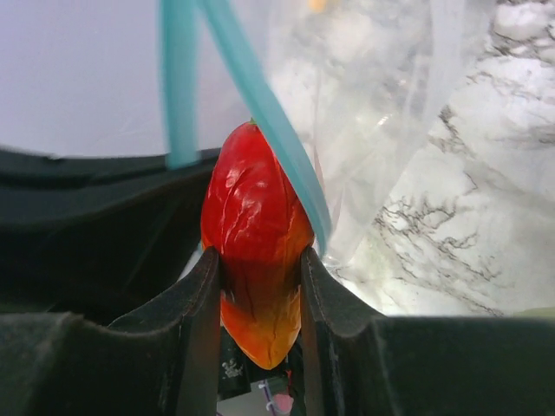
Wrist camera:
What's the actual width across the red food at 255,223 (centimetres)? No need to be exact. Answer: about 4 cm
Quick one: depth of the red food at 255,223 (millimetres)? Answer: about 125 mm
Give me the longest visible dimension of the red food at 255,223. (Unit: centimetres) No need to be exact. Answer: about 10 cm
